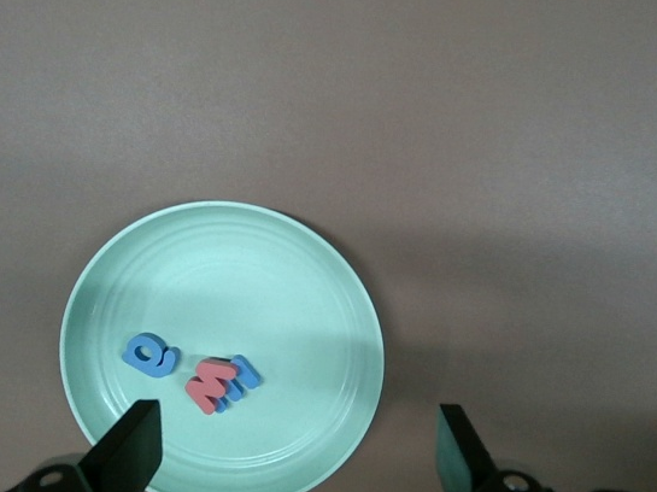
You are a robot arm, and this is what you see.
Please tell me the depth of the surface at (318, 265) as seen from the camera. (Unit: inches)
11.6in
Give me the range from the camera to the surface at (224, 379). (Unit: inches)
11.8in
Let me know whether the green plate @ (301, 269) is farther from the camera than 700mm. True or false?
false
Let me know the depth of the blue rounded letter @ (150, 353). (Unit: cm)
30.8cm
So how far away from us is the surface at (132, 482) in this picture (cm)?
12.8cm
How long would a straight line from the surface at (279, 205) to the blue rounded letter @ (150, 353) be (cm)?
13.1cm
